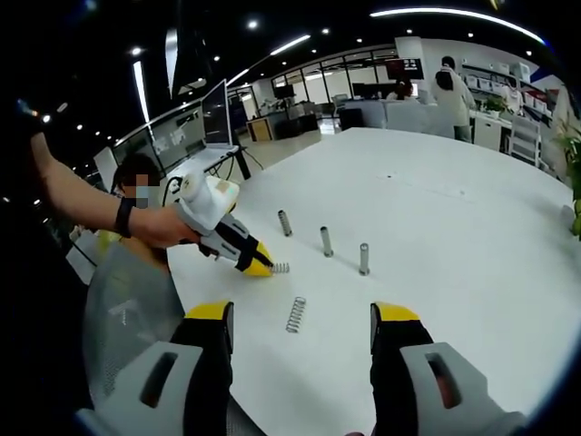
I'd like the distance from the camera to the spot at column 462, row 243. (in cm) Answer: approx. 25.6 cm
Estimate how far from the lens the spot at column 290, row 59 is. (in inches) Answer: approx. 168.7 in
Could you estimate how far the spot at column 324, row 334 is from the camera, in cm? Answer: approx. 21.8 cm
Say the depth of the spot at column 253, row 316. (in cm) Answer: approx. 26.3 cm
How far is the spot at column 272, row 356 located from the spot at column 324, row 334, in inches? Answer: approx. 2.9 in
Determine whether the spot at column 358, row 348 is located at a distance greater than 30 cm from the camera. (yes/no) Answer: no
